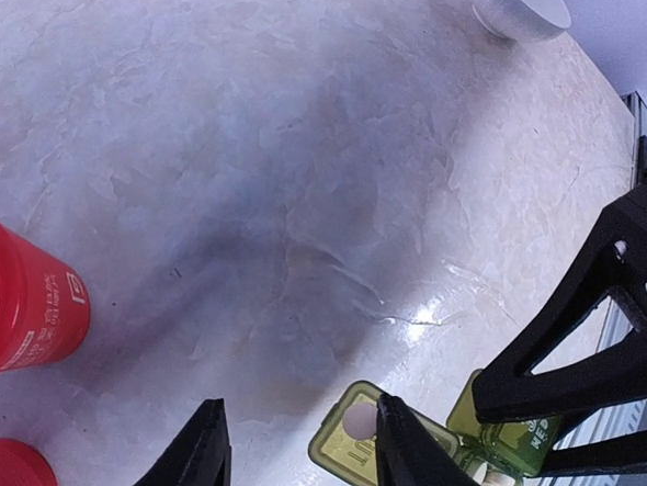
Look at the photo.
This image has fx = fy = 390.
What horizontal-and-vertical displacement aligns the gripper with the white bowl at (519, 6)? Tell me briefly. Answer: Jog 7.6 in to the right and 5.6 in up.
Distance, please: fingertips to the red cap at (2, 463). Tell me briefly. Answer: I estimate 6.2 in.
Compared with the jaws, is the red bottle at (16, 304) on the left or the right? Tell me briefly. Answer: Left, no doubt.
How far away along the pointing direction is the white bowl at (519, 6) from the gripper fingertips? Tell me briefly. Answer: Approximately 10.0 in.
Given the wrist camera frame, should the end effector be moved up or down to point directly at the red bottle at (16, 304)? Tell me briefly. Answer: Move up in the image.
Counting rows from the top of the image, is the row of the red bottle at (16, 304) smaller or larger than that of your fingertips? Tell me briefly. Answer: The row number is smaller for the red bottle at (16, 304).
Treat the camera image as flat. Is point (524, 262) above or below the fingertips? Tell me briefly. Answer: In the camera image, point (524, 262) is above the fingertips.
